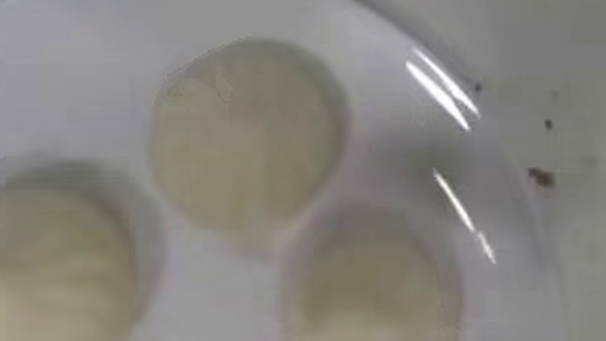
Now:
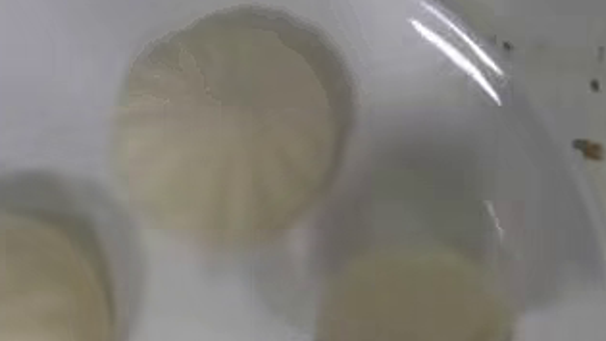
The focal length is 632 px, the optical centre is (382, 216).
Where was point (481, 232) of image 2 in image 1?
[449, 238]
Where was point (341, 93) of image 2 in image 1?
[340, 115]
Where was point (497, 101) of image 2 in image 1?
[468, 130]
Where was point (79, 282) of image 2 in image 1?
[116, 253]
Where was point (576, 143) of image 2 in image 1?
[531, 171]
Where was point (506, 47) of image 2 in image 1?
[478, 87]
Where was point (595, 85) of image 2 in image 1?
[549, 124]
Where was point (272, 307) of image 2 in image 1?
[270, 289]
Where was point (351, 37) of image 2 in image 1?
[351, 69]
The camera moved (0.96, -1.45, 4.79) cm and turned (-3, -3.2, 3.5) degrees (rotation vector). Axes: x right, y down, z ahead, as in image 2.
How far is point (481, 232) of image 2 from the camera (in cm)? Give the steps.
Match in image 1: (449, 238)
Lens distortion: small
Without the rotation = (449, 238) rotated by (3, 3.2, -3.5) degrees = (485, 200)
Disparity in y = 200 − 232 = -32 px
Pixels from centre = 200 − 216 = -16 px
Depth = (focal length × move down − pixels from centre × move ahead) / disparity = (632 × (-1.45) − (-16) × 4.79) / (-32) = (-916.4 − (-76.64)) / (-32) = -839.76 / (-32) = 26.2 cm
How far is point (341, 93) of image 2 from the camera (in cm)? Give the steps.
Match in image 1: (340, 115)
Lens distortion: small
Without the rotation = (340, 115) rotated by (3, 3.2, -3.5) degrees = (368, 83)
Disparity in x = 368 − 341 = 27 px
Pixels from centre = 368 − 382 = -14 px
Depth = (focal length × move right − pixels from centre × move ahead) / disparity = (632 × 0.96 − (-14) × 4.79) / 27 = (606.72 − (-67.06)) / 27 = 673.78 / 27 = 25.0 cm
